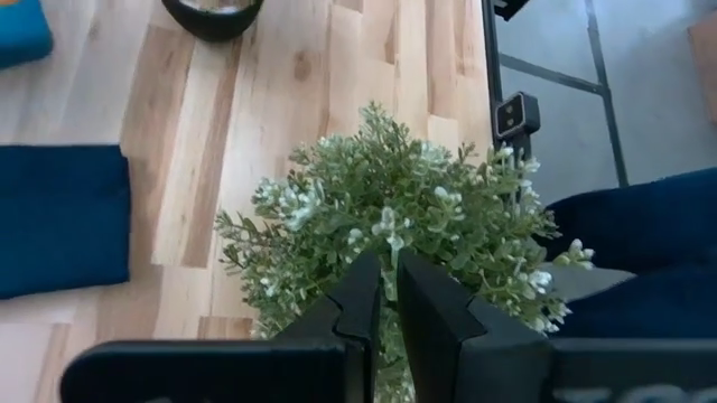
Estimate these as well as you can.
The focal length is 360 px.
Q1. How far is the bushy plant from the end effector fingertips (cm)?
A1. 7.9

